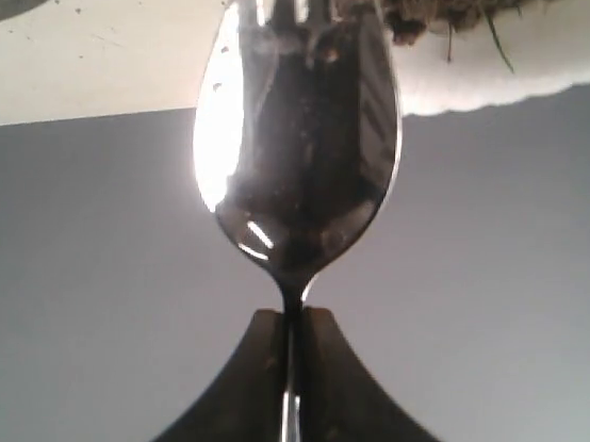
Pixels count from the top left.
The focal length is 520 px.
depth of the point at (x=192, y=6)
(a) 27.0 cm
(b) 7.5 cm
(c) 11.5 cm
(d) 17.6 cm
a
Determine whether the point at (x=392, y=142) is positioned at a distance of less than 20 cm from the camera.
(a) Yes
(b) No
a
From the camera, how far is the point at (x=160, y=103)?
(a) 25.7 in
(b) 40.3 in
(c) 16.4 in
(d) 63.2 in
c
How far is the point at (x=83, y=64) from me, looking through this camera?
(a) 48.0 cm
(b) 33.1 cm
b
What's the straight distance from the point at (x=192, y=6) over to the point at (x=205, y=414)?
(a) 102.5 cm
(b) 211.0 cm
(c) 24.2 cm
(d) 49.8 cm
c
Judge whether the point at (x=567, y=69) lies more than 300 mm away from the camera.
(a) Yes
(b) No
b
